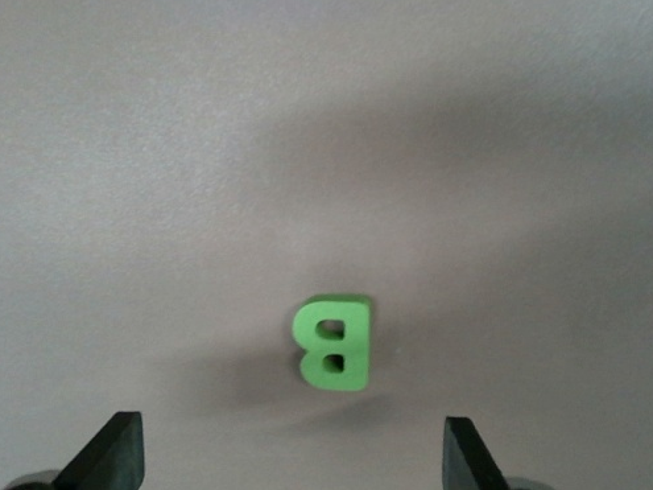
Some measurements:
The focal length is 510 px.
> how do i move the hand so it points straight at the green B-like letter, left/right and up/down
Answer in a sentence.
The gripper is lined up with the green B-like letter once it moves 1.2 centimetres right and 3.5 centimetres up.
> depth from camera for the green B-like letter
Tell me briefly.
The green B-like letter sits 17.4 centimetres from the camera.
